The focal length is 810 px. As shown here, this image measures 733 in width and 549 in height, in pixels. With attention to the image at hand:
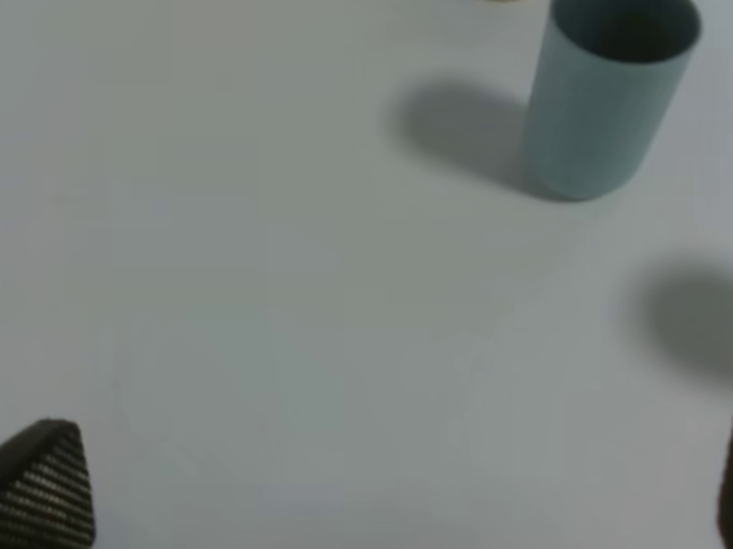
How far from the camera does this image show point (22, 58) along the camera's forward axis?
492 millimetres

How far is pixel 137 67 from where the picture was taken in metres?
0.490

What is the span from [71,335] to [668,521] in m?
0.283

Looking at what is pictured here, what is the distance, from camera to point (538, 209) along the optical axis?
44.0 cm

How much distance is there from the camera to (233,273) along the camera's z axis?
16.23 inches

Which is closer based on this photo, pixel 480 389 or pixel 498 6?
pixel 480 389

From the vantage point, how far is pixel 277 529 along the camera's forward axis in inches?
13.56

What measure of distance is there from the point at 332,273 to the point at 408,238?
4.6cm

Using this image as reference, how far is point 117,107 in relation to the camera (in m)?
0.472

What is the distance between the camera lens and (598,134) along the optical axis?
0.401 m

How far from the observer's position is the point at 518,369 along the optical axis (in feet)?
1.274

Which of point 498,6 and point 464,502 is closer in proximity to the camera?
point 464,502

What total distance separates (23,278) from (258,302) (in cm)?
12.0

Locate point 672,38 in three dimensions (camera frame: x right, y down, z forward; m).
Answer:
(0.145, -0.112, 0.394)

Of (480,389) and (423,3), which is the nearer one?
(480,389)

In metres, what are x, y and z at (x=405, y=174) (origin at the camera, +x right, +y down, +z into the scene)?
(0.022, -0.056, 0.451)

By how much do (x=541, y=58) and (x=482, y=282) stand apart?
0.371ft

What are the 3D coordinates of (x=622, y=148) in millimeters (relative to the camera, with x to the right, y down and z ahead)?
(127, -63, 412)

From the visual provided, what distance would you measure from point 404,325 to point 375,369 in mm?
28

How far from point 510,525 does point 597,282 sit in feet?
0.442

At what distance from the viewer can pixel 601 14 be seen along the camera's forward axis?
40.9 centimetres
